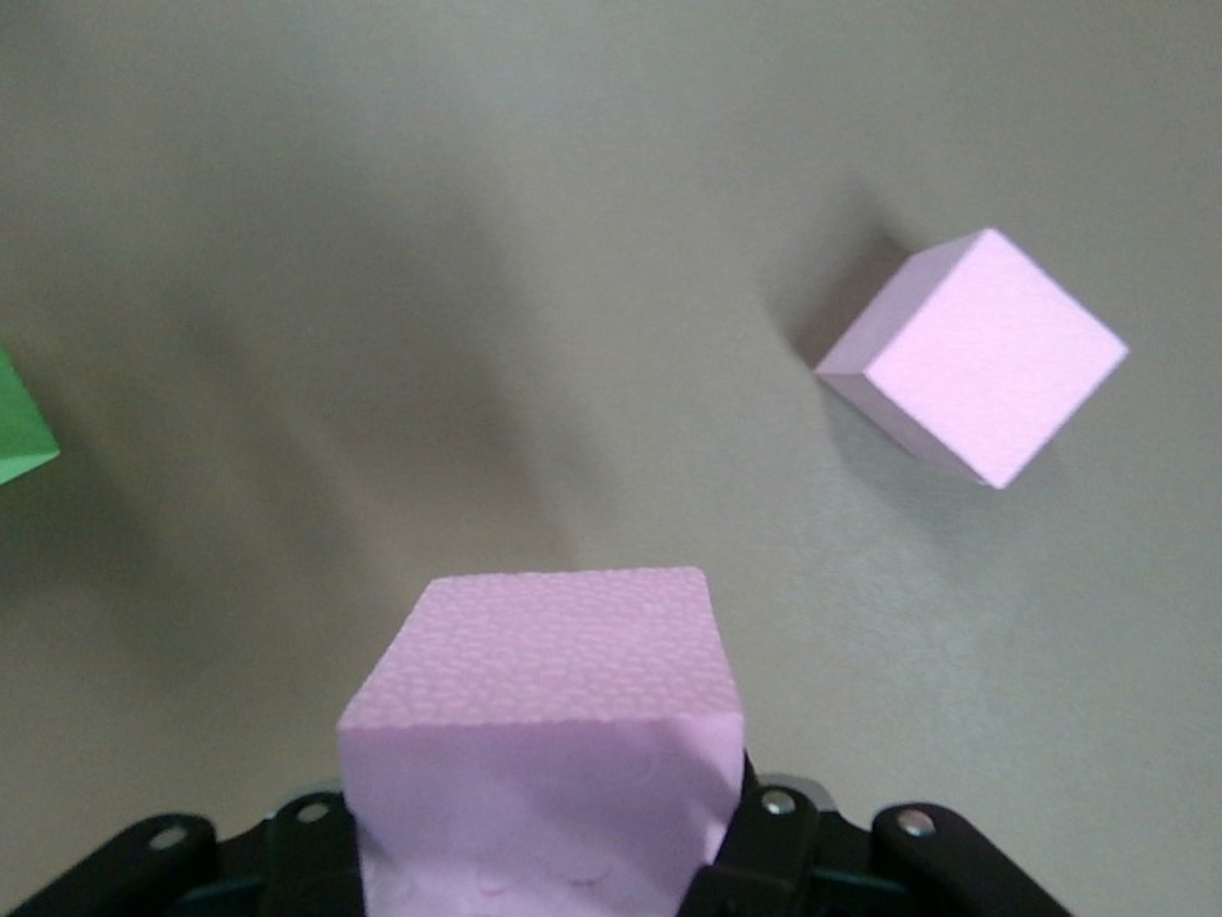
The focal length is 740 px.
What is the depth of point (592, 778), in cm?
10.5
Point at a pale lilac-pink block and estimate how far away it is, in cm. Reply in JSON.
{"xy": [541, 740], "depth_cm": 10.4}
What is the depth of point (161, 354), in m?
0.30
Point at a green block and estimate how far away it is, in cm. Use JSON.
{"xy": [27, 444], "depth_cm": 28.7}
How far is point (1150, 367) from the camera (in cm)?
29.2
